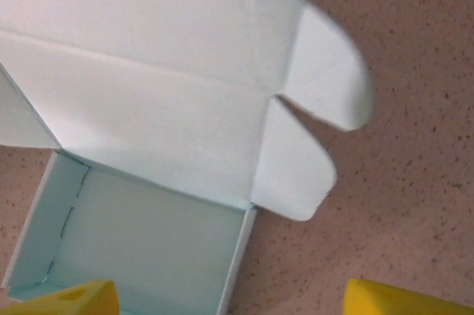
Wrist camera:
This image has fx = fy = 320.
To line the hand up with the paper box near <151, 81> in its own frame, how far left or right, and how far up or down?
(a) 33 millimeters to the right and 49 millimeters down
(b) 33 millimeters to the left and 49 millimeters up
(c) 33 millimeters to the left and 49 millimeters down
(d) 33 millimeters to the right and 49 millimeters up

(b)

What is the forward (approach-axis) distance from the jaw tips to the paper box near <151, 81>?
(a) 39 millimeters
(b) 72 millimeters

(b)

